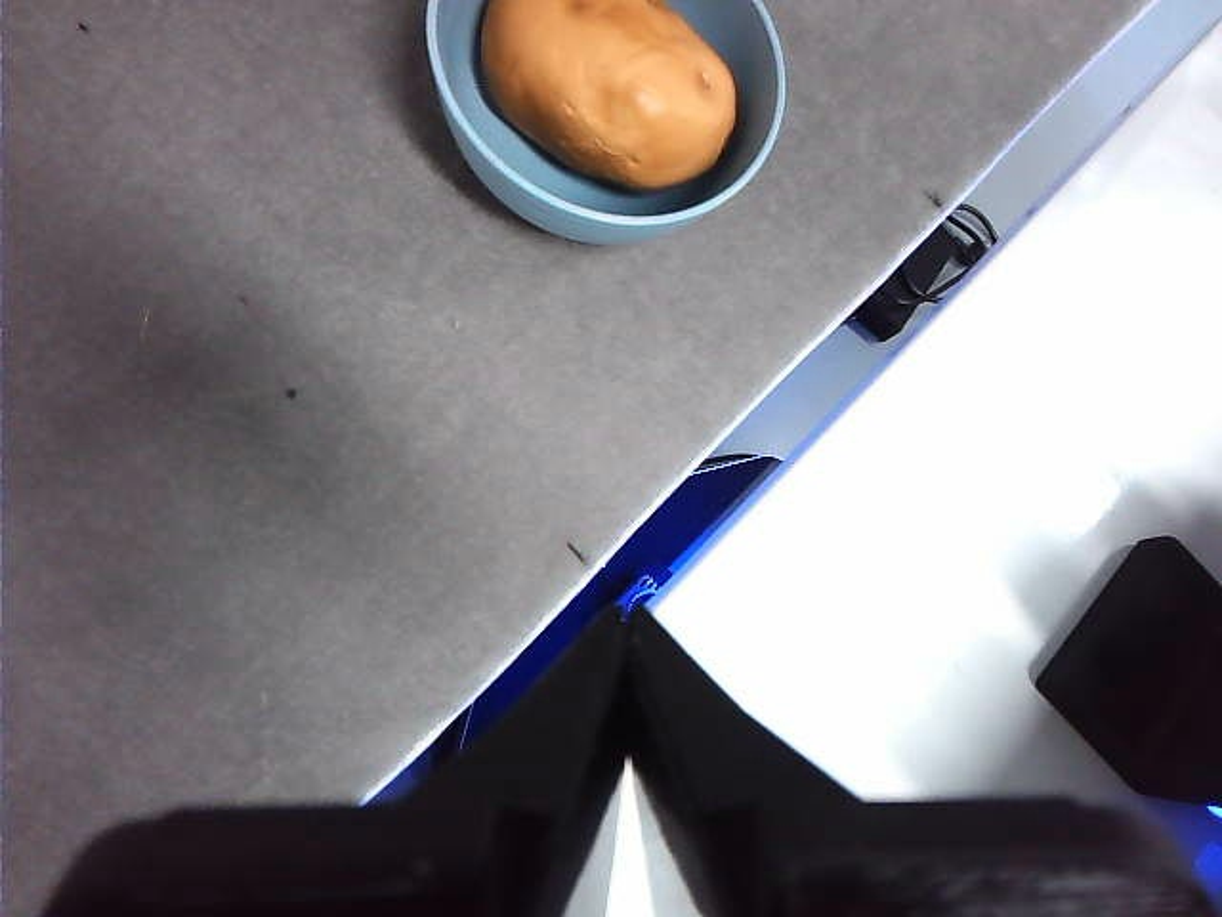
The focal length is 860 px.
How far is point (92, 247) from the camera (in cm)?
28.5
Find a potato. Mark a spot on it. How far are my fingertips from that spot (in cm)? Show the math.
Where the fingertips would meet: at (632, 668), depth ≈ 12.3 cm
Potato: at (613, 85), depth ≈ 28.5 cm
Forward = object depth − fingertip depth = 28.5 − 12.3 = 16.2 cm
Right of the fingertips ≈ -0.5 cm
Down from the fingertips ≈ -15.2 cm
Distance = √(forward² + right² + down²) = √(16.2² + (-0.5)² + (-15.2)²) = 22.2 cm
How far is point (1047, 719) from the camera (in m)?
0.33
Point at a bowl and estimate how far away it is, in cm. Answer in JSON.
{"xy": [749, 46], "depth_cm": 30.6}
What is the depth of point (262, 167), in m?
0.30
